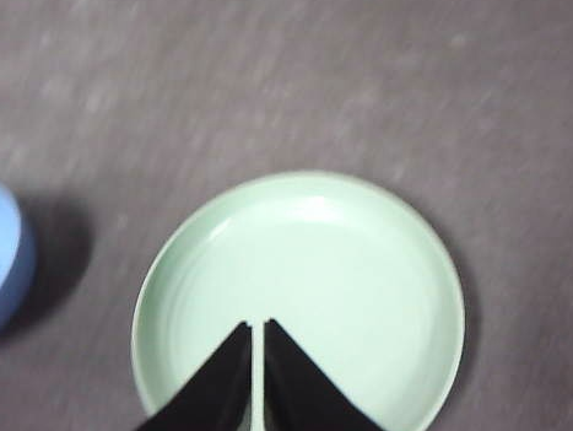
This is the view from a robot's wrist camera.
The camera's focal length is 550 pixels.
- Give the depth of pixel (258, 219) relative to the camera. No need to be exact.
- 0.39 m from the camera.
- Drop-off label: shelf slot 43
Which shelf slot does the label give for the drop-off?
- The label gives shelf slot 43.
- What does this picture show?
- A pale green plate sits on a dark grey-brown surface with dark gripper jaws over its lower part and part of a blue object at the left edge.
- whether pixel (568, 37) is farther from the viewer than the green plate at (301, 312)
Answer yes or no.
- yes
- What distance separates pixel (568, 37) from the green plate at (301, 312)? No need to be exact.
- ~0.30 m
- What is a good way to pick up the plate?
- Grip it by the rim.
